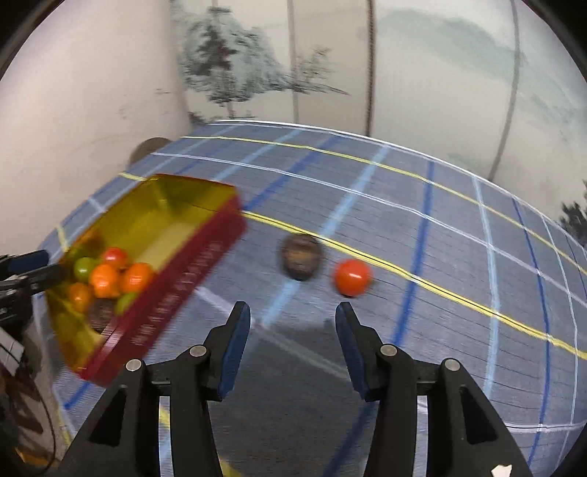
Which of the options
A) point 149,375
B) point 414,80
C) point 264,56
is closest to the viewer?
point 149,375

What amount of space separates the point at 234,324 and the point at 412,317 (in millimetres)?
149

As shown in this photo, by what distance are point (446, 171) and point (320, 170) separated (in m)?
0.26

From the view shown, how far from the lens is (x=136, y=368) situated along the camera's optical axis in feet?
0.19

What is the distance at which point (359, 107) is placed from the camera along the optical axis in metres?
0.70

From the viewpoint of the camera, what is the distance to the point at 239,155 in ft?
1.33

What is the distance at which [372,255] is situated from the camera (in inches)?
8.46

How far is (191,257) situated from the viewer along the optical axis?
180 millimetres

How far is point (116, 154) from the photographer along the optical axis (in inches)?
44.69

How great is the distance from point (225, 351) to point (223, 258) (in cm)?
15.6

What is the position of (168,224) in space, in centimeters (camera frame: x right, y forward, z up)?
(-16.2, 26.7, 3.2)

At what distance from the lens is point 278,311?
0.18m

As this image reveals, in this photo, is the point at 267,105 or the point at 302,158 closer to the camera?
the point at 302,158

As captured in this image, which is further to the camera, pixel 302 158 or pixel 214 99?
pixel 214 99

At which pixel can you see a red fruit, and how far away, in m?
(352, 277), 0.171 m

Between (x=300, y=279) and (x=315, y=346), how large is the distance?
0.206 ft

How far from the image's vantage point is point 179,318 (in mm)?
177

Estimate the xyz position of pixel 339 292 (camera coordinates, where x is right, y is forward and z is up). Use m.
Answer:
(0.042, 0.189, -0.037)
